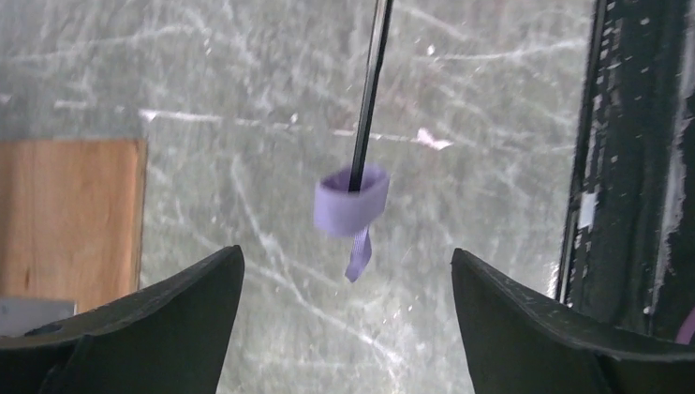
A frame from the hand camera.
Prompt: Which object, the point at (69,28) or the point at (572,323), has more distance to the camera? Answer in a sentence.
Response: Of the point at (69,28) and the point at (572,323), the one sitting further away is the point at (69,28).

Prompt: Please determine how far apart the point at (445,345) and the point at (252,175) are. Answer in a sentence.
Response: From the point at (445,345) to the point at (252,175) it is 0.240 m.

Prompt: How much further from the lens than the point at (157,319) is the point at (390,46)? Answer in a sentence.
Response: The range offset of the point at (390,46) beyond the point at (157,319) is 0.294 m.

